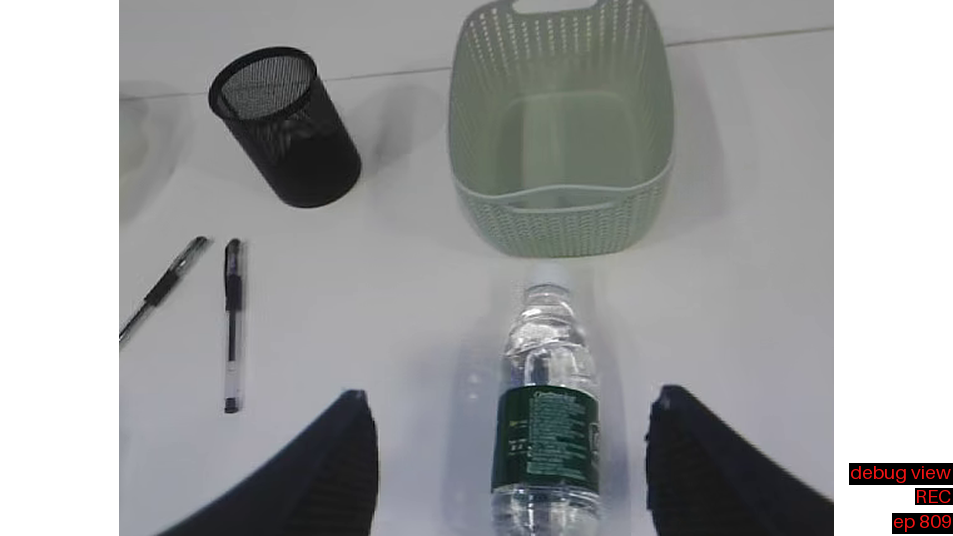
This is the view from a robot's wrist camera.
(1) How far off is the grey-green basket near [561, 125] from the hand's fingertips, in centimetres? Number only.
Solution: 44.3
